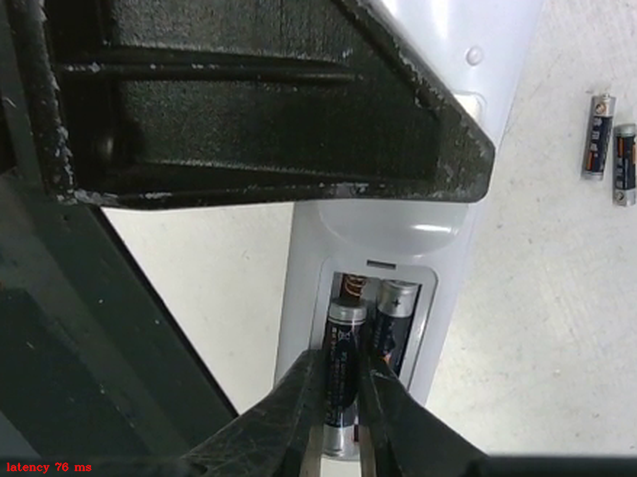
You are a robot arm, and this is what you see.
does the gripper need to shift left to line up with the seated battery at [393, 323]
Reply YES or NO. NO
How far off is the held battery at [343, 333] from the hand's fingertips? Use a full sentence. The straight-line distance between the gripper tips and the held battery at [343, 333] is 0.012 meters.
